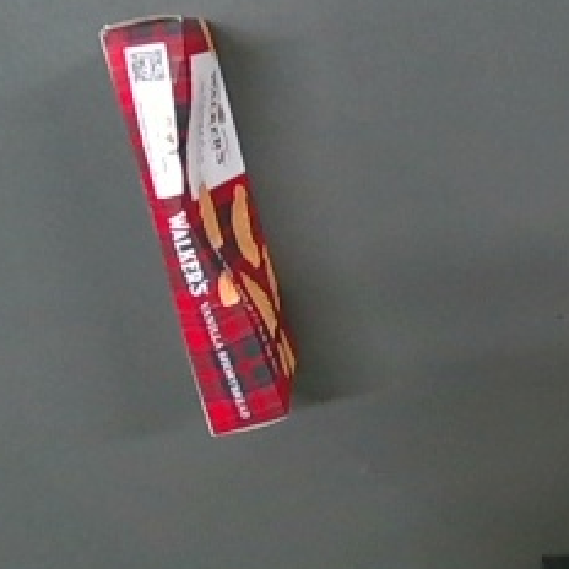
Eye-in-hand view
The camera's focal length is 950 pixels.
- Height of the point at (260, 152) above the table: 0.000 m.
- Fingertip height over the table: 0.414 m.
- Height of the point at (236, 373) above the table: 0.099 m.
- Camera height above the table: 0.563 m.
